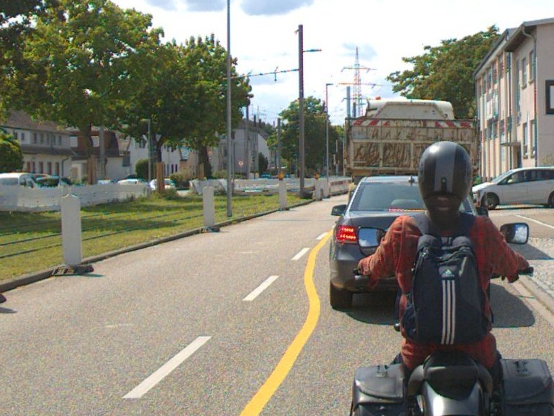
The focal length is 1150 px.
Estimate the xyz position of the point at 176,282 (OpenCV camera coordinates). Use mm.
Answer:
(-1419, 1011, 16780)

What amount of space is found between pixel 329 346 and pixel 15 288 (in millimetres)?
7766

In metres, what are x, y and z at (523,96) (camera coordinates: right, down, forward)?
(11.78, -5.10, 54.11)

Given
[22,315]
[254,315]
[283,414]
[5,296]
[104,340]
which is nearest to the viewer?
[283,414]

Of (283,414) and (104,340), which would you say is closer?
(283,414)

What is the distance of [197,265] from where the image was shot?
19668 millimetres

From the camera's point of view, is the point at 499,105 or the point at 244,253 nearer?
the point at 244,253

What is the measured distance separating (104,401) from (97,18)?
52.7m

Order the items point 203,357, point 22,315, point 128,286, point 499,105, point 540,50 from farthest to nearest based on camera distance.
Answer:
point 499,105, point 540,50, point 128,286, point 22,315, point 203,357

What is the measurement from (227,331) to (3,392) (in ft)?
10.3

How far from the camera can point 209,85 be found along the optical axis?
78.6 metres

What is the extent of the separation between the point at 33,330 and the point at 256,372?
3.88 m

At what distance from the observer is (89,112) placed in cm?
5687

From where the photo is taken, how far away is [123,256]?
75.0ft

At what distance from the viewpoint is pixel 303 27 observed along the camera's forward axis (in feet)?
230

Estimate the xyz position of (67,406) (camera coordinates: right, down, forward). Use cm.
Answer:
(-138, 126, 798)

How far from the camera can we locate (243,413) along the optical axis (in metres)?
7.56

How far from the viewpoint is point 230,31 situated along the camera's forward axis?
42075 mm

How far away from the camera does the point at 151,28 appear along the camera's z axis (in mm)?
63720

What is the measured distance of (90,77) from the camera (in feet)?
187

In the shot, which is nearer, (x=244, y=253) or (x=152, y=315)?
(x=152, y=315)

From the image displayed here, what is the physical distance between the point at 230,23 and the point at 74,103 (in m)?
16.6

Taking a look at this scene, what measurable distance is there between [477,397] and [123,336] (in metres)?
7.49
